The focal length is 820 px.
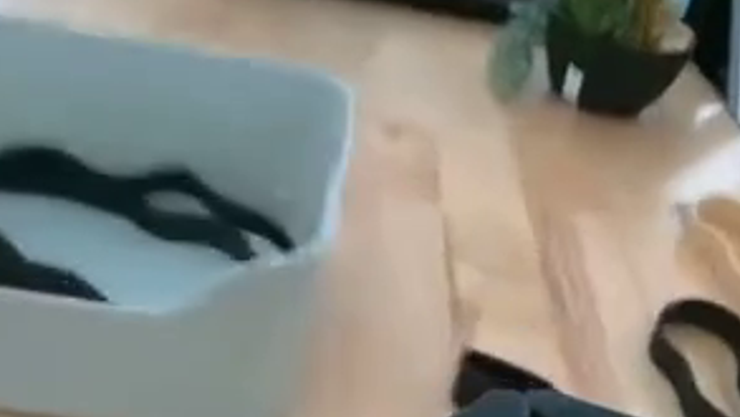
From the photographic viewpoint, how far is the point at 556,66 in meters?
0.56

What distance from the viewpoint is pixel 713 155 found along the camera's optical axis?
529 mm

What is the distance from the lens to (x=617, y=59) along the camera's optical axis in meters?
0.52

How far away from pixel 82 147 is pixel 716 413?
0.28m

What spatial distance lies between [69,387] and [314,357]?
3.58 inches

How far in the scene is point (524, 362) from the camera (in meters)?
0.33

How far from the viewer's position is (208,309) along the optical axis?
239mm

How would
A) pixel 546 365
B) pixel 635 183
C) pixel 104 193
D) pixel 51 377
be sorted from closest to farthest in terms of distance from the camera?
pixel 51 377 → pixel 546 365 → pixel 104 193 → pixel 635 183

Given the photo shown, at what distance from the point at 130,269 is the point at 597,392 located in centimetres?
19.6

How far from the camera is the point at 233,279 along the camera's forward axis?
0.766 ft

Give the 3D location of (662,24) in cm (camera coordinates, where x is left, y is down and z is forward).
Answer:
(-18.9, -11.8, 52.2)

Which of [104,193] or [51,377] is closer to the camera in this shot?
[51,377]

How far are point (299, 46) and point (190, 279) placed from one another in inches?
10.63

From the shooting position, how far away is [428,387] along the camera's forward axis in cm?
31.1

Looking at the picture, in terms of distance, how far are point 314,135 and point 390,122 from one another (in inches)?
6.18

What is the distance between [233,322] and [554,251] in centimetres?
20.7

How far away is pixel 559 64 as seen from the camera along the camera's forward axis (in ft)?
1.81

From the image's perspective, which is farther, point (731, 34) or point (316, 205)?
point (731, 34)

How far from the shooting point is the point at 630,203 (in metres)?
0.46

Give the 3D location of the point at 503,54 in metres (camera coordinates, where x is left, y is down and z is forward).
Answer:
(-0.094, -0.106, 0.572)

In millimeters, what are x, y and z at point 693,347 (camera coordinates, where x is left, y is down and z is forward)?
(-145, 62, 352)

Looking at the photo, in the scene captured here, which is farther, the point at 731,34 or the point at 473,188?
the point at 731,34

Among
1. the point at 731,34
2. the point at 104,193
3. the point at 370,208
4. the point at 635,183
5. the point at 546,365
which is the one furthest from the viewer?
the point at 731,34
